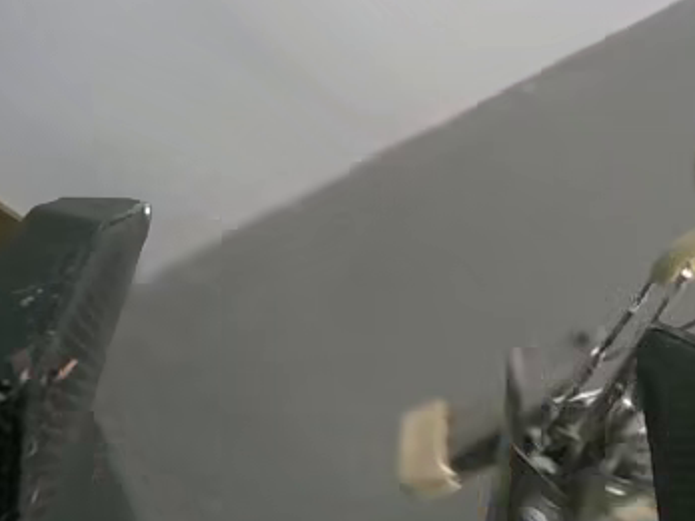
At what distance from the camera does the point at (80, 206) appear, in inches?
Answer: 3.4 inches
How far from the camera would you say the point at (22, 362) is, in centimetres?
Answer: 6.4 centimetres
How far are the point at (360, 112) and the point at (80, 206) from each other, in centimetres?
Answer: 90.1 centimetres
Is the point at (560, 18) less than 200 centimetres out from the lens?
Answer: Yes
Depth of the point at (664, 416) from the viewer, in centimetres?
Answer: 10.1 centimetres
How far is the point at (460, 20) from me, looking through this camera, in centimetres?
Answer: 88.5 centimetres
